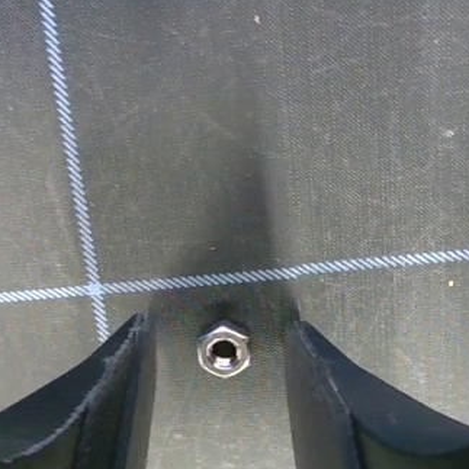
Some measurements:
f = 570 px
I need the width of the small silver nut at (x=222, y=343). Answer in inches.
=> 0.5
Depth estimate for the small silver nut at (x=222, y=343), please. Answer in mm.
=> 154
